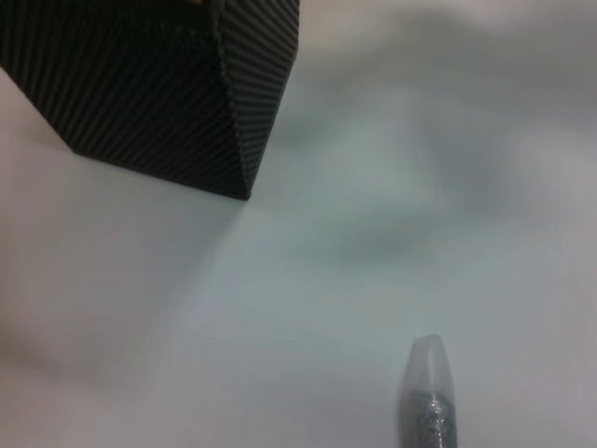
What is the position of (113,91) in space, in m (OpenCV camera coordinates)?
(-0.049, -0.037, 0.156)

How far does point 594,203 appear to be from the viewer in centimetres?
20.9

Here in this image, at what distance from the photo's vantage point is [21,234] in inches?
8.17

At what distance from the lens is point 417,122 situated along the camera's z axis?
220 millimetres

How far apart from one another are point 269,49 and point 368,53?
71 mm

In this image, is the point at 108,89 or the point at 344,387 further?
the point at 344,387

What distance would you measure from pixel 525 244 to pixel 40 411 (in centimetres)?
17.6

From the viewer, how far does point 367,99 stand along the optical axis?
0.224 meters

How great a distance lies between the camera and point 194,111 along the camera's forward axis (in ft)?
0.503

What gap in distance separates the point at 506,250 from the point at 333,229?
62 mm

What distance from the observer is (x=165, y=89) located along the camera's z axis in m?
0.147

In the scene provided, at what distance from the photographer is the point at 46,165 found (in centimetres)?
21.6

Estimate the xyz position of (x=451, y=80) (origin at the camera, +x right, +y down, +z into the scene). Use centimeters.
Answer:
(6.3, -5.8, 22.5)

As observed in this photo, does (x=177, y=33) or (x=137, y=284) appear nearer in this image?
(x=177, y=33)

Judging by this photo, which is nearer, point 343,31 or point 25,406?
point 25,406

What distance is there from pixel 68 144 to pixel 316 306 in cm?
10.7

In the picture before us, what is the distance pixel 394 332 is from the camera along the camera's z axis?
195mm

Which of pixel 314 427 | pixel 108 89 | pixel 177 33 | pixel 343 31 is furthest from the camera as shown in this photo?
pixel 343 31

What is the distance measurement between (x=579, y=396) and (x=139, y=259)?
156 mm

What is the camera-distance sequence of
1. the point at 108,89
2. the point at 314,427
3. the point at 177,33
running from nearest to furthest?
the point at 177,33 → the point at 108,89 → the point at 314,427

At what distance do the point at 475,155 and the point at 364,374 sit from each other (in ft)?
0.301

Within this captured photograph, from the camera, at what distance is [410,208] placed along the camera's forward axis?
209 mm

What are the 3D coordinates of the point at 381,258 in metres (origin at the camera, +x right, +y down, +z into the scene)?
(0.032, 0.011, 0.203)
